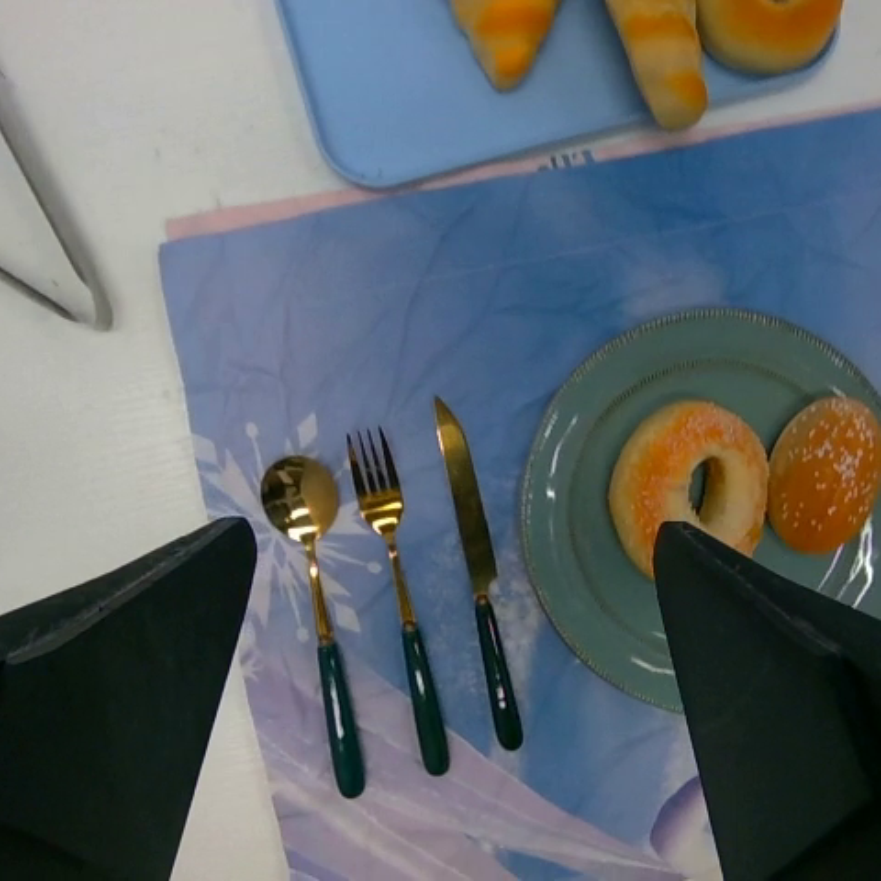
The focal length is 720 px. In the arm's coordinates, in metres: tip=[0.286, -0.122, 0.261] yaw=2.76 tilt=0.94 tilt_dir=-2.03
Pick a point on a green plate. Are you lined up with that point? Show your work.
Green plate: pixel (751, 362)
Spot straight below the gripper: (424, 508)
Gap right in the picture ≈ 0.181 m
Gap up in the picture ≈ 0.081 m
Picture right, in the arm's axes = (cos(yaw), sin(yaw)) = (cos(2.76), sin(2.76)) = (-0.928, 0.372)
Picture up, in the arm's axes = (-sin(yaw), cos(yaw)) = (-0.372, -0.928)
Move = gap right × picture right + gap up × picture up = 0.181 × (-0.928, 0.372) + 0.081 × (-0.372, -0.928) = (-0.198, -0.008) m
New position = tip + move = (0.286, -0.122) + (-0.198, -0.008) = (0.088, -0.130) m
Length of the move = √((-0.198)² + (-0.008)²) = 0.198 m
Lined up (within 0.02 m)? 0.198 ≥ 0.02, so no
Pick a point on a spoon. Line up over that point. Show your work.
Spoon: pixel (298, 490)
Spot straight below the gripper: (424, 508)
Gap right in the picture ≈ -0.065 m
Gap up in the picture ≈ 0.009 m
Picture right, in the arm's axes = (cos(yaw), sin(yaw)) = (cos(2.76), sin(2.76)) = (-0.928, 0.372)
Picture up, in the arm's axes = (-sin(yaw), cos(yaw)) = (-0.372, -0.928)
Move = gap right × picture right + gap up × picture up = -0.065 × (-0.928, 0.372) + 0.009 × (-0.372, -0.928) = (0.057, -0.033) m
New position = tip + move = (0.286, -0.122) + (0.057, -0.033) = (0.343, -0.155) m
Length of the move = √(0.057² + (-0.033)²) = 0.066 m
Lined up before moving (within 0.02 m)? 0.066 ≥ 0.02, so no
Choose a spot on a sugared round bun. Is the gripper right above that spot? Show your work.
Sugared round bun: pixel (685, 435)
Spot straight below the gripper: (424, 508)
Gap right in the picture ≈ 0.132 m
Gap up in the picture ≈ 0.038 m
Picture right, in the arm's axes = (cos(yaw), sin(yaw)) = (cos(2.76), sin(2.76)) = (-0.928, 0.372)
Picture up, in the arm's axes = (-sin(yaw), cos(yaw)) = (-0.372, -0.928)
Move = gap right × picture right + gap up × picture up = 0.132 × (-0.928, 0.372) + 0.038 × (-0.372, -0.928) = (-0.137, 0.014) m
New position = tip + move = (0.286, -0.122) + (-0.137, 0.014) = (0.149, -0.108) m
Length of the move = √((-0.137)² + 0.014²) = 0.138 m
Lined up (within 0.02 m)? 0.138 ≥ 0.02, so no
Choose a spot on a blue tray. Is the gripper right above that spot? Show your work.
Blue tray: pixel (404, 109)
Spot straight below the gripper: (424, 508)
Gap right in the picture ≈ -0.012 m
Gap up in the picture ≈ 0.221 m
Picture right, in the arm's axes = (cos(yaw), sin(yaw)) = (cos(2.76), sin(2.76)) = (-0.928, 0.372)
Picture up, in the arm's axes = (-sin(yaw), cos(yaw)) = (-0.372, -0.928)
Move = gap right × picture right + gap up × picture up = -0.012 × (-0.928, 0.372) + 0.221 × (-0.372, -0.928) = (-0.071, -0.210) m
New position = tip + move = (0.286, -0.122) + (-0.071, -0.210) = (0.215, -0.332) m
Length of the move = √((-0.071)² + (-0.210)²) = 0.222 m
Lined up (within 0.02 m)? 0.222 ≥ 0.02, so no
